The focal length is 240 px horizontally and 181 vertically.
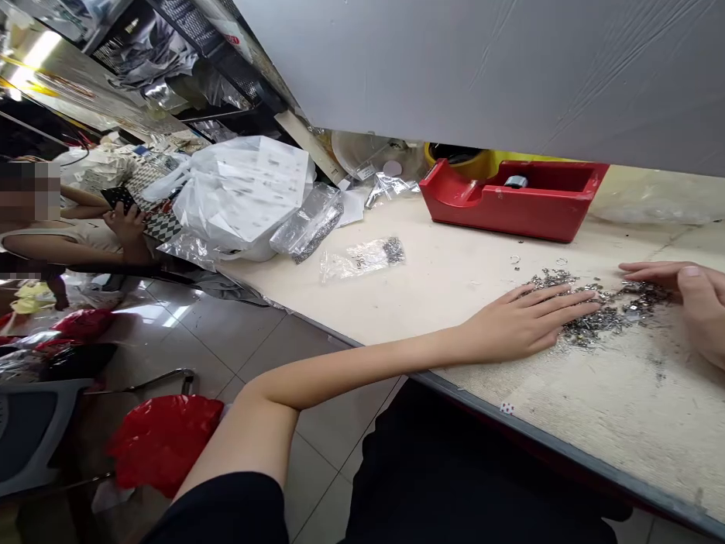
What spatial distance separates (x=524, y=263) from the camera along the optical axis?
29.2 cm

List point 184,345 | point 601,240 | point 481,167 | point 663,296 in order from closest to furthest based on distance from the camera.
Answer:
point 663,296 → point 601,240 → point 481,167 → point 184,345

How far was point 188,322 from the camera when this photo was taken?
201.3 cm

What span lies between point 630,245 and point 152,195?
67.2cm

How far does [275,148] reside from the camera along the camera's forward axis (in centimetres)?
42.5

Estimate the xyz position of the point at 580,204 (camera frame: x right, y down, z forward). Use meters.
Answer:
(0.217, -0.090, 0.209)

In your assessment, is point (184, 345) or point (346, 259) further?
point (184, 345)

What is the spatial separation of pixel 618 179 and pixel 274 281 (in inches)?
22.56

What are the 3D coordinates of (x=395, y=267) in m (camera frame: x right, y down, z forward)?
(0.053, -0.010, 0.387)

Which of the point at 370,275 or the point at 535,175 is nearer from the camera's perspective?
the point at 535,175

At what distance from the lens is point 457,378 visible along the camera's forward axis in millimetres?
265

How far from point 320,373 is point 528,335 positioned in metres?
0.22

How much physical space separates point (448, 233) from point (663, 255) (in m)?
0.26

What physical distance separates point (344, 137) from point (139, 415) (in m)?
1.84

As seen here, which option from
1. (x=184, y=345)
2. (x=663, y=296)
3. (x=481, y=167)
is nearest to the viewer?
(x=663, y=296)

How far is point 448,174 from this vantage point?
32.6 centimetres

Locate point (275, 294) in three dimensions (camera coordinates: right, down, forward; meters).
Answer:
(-0.154, 0.055, 0.484)

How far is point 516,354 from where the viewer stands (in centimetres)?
22.9

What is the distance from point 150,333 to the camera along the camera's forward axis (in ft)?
7.39

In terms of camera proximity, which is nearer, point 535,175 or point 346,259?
point 535,175

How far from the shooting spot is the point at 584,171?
8.61 inches

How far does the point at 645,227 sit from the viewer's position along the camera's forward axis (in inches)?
9.49

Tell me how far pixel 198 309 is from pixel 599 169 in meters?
2.34
